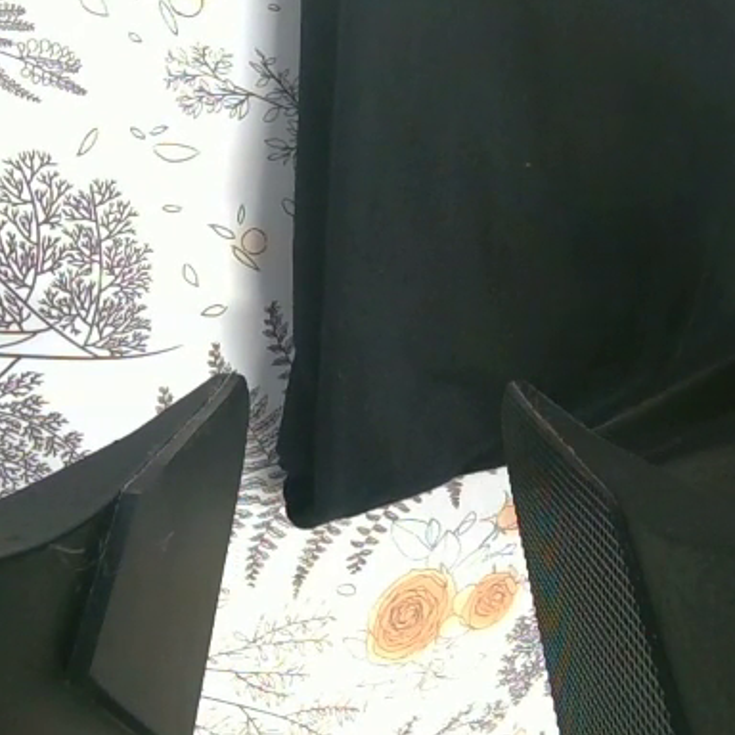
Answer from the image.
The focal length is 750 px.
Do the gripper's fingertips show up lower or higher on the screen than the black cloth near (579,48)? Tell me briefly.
The gripper's fingertips are lower in the picture.
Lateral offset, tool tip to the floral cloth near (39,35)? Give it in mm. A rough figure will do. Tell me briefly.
72mm left, more or less.
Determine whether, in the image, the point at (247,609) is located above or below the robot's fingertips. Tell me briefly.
The point at (247,609) appears below the robot's fingertips in the image.
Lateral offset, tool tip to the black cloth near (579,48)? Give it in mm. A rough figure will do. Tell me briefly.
66mm right, more or less.
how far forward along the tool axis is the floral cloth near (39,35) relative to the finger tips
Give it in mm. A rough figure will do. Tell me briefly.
67mm more.
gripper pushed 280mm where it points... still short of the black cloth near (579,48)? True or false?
False
